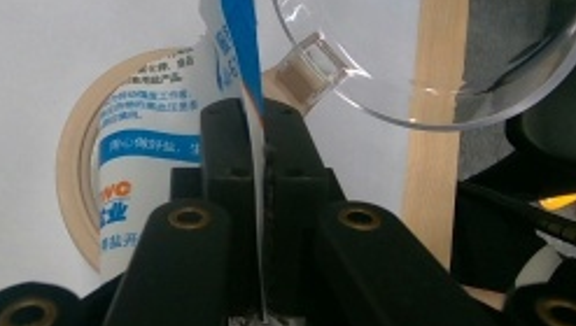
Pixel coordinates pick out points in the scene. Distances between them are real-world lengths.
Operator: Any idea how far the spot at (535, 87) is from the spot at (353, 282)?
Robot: Measured in 3D, the distance from the spot at (535, 87) to the spot at (353, 282) is 7.7 centimetres.
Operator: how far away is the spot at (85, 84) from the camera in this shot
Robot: Looking through the camera, the spot at (85, 84) is about 23.4 centimetres away.
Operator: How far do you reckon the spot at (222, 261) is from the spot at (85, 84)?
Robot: In the real scene, the spot at (222, 261) and the spot at (85, 84) are separated by 19.5 centimetres, point to point.
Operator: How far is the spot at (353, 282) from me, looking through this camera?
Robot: The distance between the lens and the spot at (353, 282) is 6.8 centimetres.
